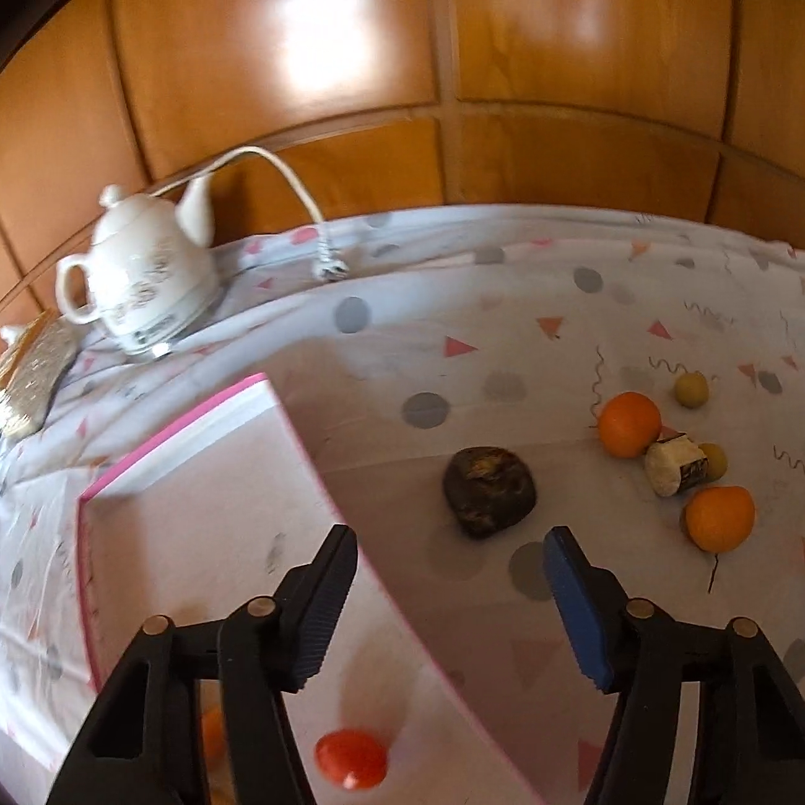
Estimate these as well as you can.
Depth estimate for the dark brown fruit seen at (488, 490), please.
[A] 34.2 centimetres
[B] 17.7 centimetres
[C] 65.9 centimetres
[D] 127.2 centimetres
B
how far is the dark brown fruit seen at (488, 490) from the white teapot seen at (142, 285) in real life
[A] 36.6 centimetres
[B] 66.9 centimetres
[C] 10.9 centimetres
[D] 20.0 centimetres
A
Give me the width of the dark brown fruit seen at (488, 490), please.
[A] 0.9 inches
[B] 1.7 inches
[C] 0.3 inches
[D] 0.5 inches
B
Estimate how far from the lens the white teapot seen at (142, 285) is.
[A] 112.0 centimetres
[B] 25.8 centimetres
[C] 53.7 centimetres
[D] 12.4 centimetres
B
